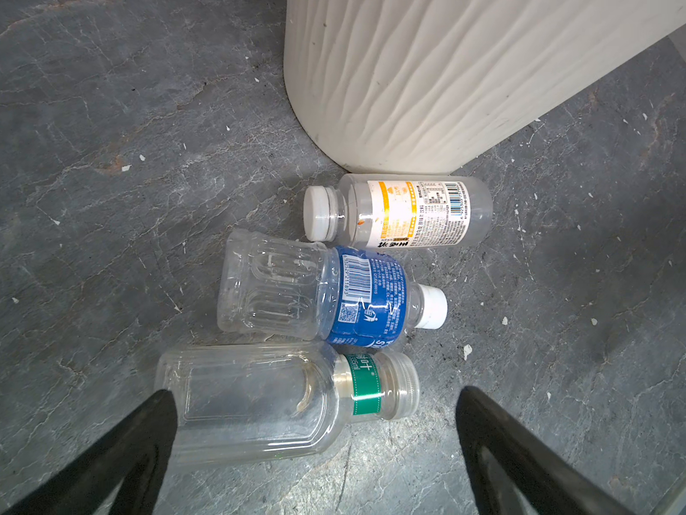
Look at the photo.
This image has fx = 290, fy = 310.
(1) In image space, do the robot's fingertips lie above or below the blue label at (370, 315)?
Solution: below
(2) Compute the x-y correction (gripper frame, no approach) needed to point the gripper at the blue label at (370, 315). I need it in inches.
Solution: right by 1.4; down by 1.2
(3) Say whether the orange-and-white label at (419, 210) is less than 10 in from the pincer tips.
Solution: yes
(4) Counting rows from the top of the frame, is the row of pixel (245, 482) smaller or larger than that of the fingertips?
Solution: larger
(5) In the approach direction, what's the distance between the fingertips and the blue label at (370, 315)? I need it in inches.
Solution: 3.2
